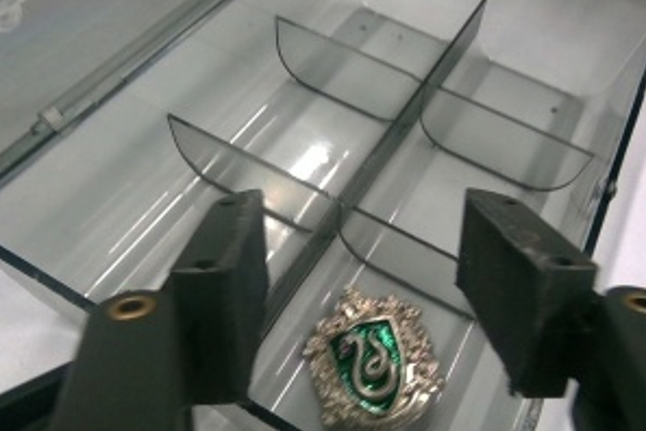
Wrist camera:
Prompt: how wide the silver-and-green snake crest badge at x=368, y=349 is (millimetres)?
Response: approx. 35 millimetres

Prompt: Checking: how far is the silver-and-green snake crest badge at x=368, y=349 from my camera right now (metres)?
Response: approx. 0.130 metres

